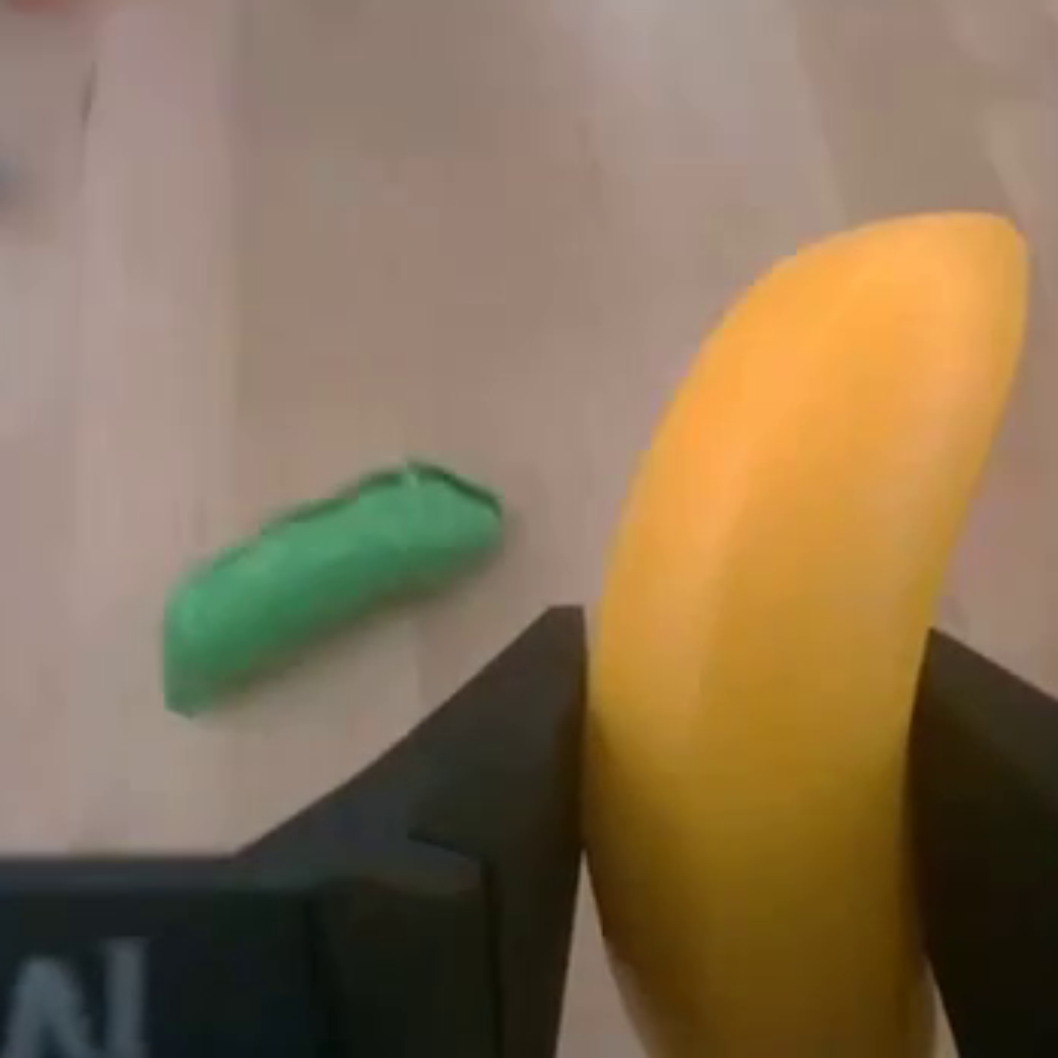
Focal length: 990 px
1. Not the length, the width: how wide is the green pod at pixel (378, 542)? Answer in a sentence.
The breadth of the green pod at pixel (378, 542) is about 1.3 inches.
2. Could you estimate how far the green pod at pixel (378, 542) is from the camera? Answer in a sentence.
The green pod at pixel (378, 542) appears at a camera distance of 9.7 inches.
3. How much distance lies between the yellow banana at pixel (810, 469) and the green pod at pixel (378, 542), point to point? Answer in a sentence.
The segment joining the yellow banana at pixel (810, 469) and the green pod at pixel (378, 542) has a length of 7.2 inches.
4. I'm curious how long the green pod at pixel (378, 542) is. Answer in a sentence.
End to end, the green pod at pixel (378, 542) spans about 3.4 inches.
